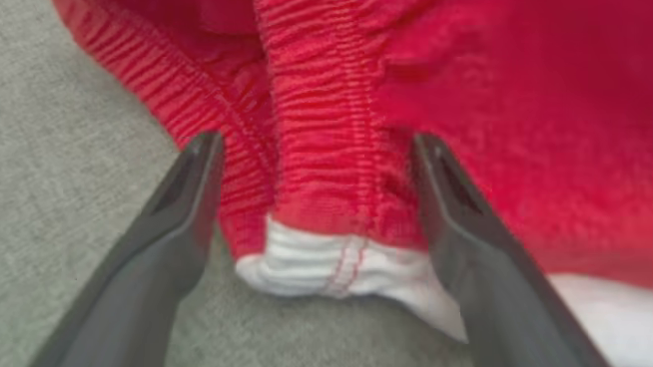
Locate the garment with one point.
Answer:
[543,49]

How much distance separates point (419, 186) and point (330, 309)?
0.099 ft

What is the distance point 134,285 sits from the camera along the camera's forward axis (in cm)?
7.1

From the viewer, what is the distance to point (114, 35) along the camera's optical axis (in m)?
0.117

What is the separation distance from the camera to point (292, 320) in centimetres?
9.9

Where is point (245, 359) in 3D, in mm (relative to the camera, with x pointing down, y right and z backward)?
(32, -15, -95)

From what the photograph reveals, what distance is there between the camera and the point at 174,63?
11.7 centimetres

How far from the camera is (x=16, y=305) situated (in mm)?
99

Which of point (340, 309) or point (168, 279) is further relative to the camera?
point (340, 309)

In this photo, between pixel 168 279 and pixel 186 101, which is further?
pixel 186 101

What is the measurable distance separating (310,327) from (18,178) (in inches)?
2.98

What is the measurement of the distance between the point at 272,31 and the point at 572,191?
2.81 inches

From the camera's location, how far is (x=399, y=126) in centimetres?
10.5

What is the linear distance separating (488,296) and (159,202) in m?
0.054

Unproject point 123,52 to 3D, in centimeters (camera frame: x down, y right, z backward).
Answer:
(-3.2, -5.0, -11.9)

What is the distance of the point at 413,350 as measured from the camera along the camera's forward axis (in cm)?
9.8

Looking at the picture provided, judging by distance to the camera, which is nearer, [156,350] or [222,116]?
[156,350]

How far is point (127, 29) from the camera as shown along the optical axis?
0.381 feet
